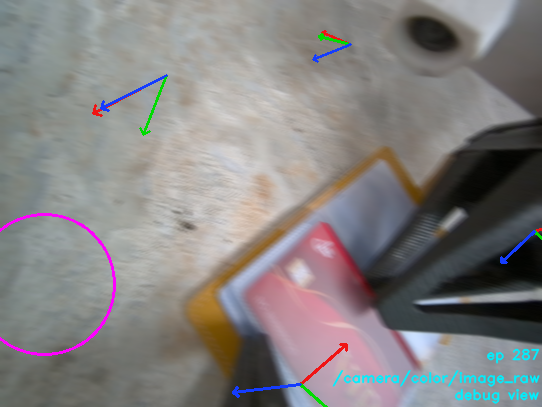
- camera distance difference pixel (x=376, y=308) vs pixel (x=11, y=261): 3 cm
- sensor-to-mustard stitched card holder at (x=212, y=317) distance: 9 cm
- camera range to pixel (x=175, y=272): 9 cm
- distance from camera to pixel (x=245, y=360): 7 cm
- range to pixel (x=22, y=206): 8 cm
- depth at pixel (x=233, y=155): 12 cm
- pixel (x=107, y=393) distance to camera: 7 cm
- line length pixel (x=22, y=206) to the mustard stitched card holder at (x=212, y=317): 8 cm
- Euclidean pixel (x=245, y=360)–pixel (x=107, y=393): 5 cm
